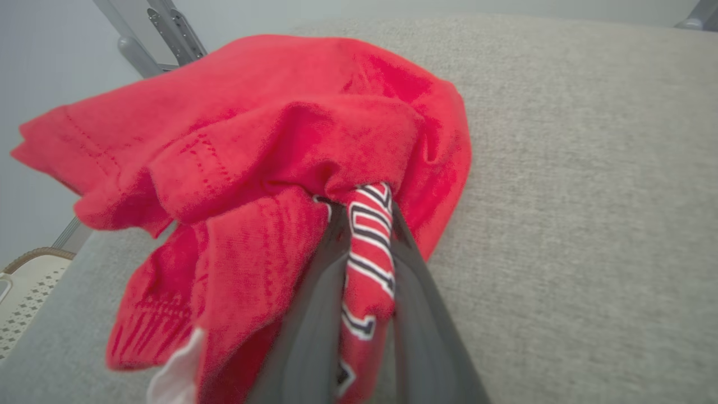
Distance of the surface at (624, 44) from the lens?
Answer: Close to 15.5 cm.
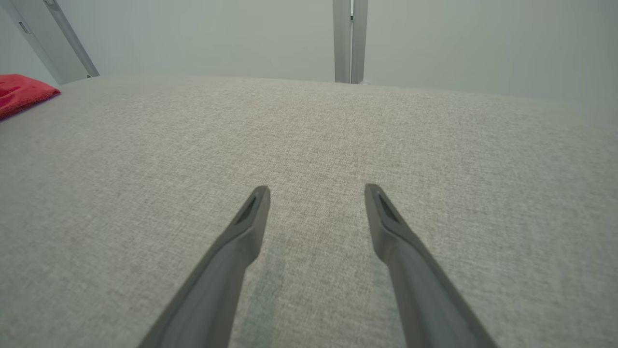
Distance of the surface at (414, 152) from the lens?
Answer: Close to 16.5 cm.
